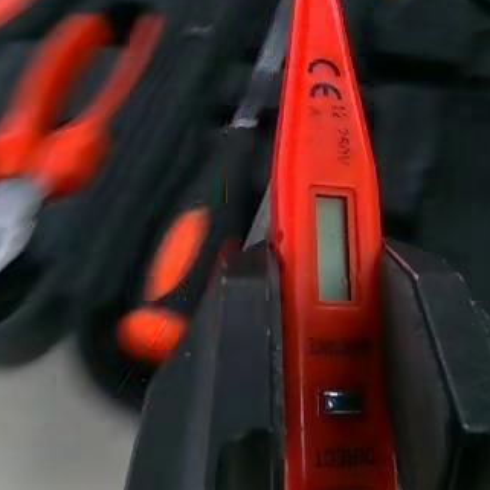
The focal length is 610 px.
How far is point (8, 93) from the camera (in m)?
0.233
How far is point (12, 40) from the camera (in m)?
0.251
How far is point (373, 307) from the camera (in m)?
0.088
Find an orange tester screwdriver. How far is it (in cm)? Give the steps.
Pixel: (325, 234)
Endpoints: (271, 223), (378, 218)
Span in pixels = √((378 − 271)² + (223 − 218)²) = 107 px
Physical span ≈ 1.6 cm
Distance = focal length × physical span / span in pixels = 610 × 1.6 / 107 = 9.1 cm
